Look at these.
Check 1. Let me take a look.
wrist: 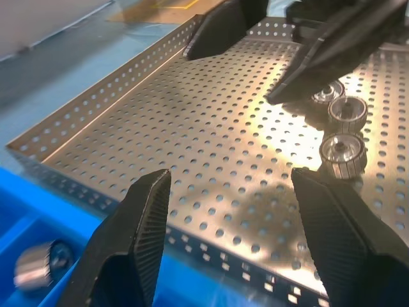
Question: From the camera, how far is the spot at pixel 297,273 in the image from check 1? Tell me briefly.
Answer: Estimated at 163 mm.

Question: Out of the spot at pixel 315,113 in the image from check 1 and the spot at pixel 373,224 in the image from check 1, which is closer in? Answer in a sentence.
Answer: The spot at pixel 373,224 in the image from check 1 is closer.

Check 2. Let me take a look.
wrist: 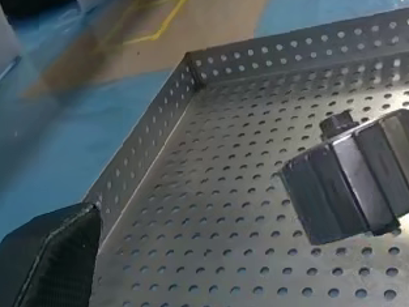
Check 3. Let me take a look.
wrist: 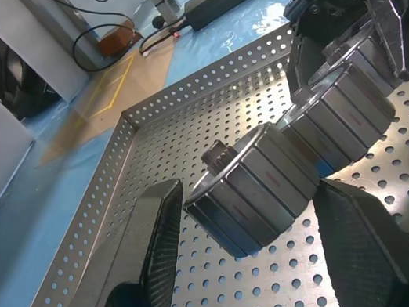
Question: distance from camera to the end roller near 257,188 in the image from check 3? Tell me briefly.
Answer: Looks like 81 mm.

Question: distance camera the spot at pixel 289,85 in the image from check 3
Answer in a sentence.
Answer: It's 154 mm away.

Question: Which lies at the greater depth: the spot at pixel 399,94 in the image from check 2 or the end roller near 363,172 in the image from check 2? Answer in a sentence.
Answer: The farther one is the spot at pixel 399,94 in the image from check 2.

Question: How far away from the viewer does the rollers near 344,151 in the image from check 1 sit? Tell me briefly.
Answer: 208 mm, roughly.

